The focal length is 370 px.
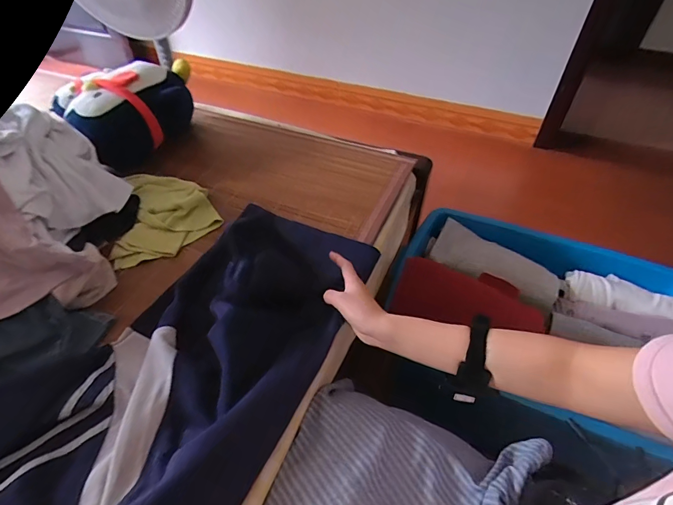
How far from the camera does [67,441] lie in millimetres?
429

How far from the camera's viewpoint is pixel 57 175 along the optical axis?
1.925ft

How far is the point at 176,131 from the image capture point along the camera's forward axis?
827 millimetres

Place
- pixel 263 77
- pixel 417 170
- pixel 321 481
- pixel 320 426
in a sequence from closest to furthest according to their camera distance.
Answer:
pixel 321 481 → pixel 320 426 → pixel 417 170 → pixel 263 77

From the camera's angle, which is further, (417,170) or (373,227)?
(417,170)

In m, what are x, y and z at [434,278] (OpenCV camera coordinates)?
(0.193, 0.051, 0.733)

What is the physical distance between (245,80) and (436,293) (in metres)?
1.827

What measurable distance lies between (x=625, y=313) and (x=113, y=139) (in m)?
1.110

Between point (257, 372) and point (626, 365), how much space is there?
1.299ft

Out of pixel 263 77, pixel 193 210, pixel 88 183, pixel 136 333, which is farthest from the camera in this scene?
pixel 263 77

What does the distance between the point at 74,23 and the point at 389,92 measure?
188.8cm

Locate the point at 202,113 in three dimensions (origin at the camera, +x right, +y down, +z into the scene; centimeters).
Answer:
(-34.2, -35.6, 95.4)

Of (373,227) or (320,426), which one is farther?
(373,227)

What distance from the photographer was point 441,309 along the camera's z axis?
76.0cm

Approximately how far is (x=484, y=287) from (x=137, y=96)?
77.6 centimetres

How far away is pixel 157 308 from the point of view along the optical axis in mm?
529

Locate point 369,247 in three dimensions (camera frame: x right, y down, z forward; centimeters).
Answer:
(5.5, -0.8, 62.4)

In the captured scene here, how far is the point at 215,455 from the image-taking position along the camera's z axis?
1.219 feet

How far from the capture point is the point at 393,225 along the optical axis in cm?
71.0

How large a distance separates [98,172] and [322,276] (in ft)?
1.421

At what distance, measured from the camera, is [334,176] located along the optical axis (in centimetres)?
79.8

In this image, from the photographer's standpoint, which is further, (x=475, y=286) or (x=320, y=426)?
(x=475, y=286)

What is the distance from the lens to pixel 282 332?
1.622 feet
